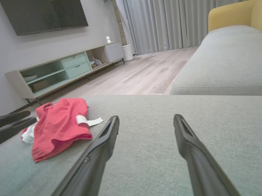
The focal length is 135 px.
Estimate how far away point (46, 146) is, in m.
0.254
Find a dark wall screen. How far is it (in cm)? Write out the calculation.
Position in the image: (44, 13)
Edges: (7, 18), (86, 18)
Size in pixels = 86 - 7 = 79 px
Actual size: about 117.6 cm
Depth = focal length * actual size / size in pixels = 135 * 117.6 / 79 = 201.0 cm
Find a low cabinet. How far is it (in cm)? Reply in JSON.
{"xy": [65, 70], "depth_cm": 195.8}
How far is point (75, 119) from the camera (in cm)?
30.0
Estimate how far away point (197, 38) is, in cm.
316.0
